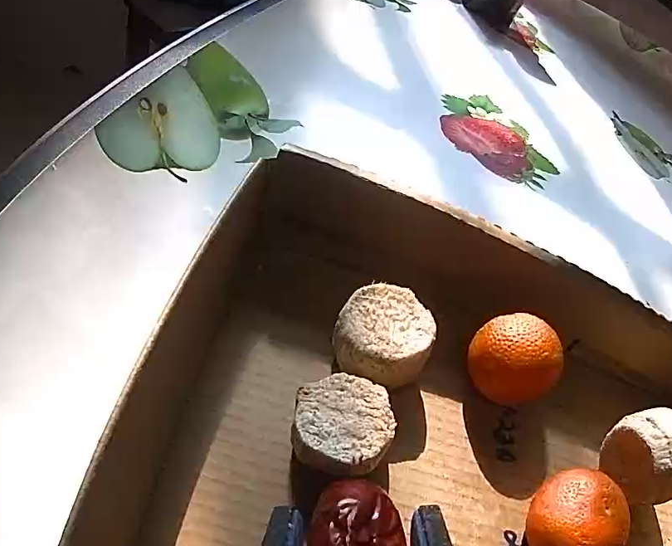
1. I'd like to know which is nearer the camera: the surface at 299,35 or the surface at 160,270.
the surface at 160,270
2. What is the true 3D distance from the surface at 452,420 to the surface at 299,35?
about 0.226 meters
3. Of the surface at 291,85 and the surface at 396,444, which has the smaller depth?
the surface at 396,444
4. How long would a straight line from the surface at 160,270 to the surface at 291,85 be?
about 0.132 meters
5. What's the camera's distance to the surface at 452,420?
about 0.152 meters
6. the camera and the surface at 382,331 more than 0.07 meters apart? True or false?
true
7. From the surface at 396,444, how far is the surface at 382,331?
about 0.034 meters
